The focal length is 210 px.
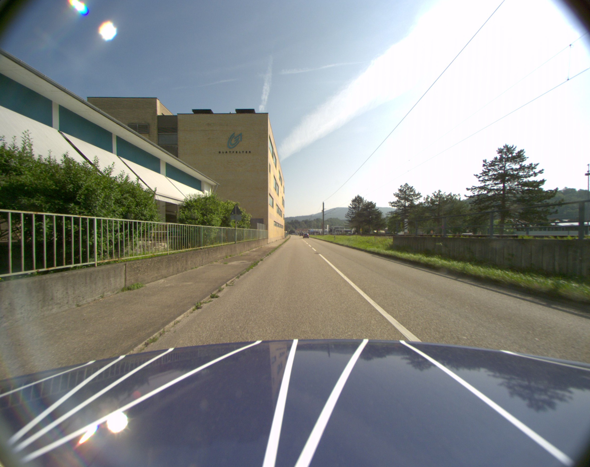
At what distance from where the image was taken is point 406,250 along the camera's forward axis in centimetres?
1302

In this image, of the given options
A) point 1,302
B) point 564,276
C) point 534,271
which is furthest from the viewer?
point 534,271

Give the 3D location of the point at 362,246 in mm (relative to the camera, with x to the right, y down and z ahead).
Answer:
(5937, 964, 18451)

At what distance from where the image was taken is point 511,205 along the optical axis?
76.8 feet

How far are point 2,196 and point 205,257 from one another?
235 inches

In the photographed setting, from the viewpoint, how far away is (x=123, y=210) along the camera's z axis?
6.28 meters

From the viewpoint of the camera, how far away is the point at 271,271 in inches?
373

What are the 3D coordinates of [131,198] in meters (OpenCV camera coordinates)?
(-5.36, -1.22, 6.75)

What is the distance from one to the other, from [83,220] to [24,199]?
954 millimetres

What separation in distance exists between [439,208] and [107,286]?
146 ft

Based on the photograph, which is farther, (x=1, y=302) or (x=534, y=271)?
(x=534, y=271)

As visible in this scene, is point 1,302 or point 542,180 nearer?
point 1,302

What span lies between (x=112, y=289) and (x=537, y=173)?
125 feet

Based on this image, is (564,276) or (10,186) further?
(564,276)

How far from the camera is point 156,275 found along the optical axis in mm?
6315

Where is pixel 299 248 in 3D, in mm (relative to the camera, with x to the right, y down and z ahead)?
(391, 1376, 22408)

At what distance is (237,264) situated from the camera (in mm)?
11081

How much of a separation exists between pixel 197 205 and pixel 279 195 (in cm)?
3365

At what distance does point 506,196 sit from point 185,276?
33.8 metres

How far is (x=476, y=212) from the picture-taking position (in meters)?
27.2

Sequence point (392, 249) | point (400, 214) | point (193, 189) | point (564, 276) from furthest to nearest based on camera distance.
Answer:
1. point (400, 214)
2. point (193, 189)
3. point (392, 249)
4. point (564, 276)

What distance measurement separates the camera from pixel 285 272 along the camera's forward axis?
902 centimetres

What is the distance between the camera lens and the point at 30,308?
3323mm
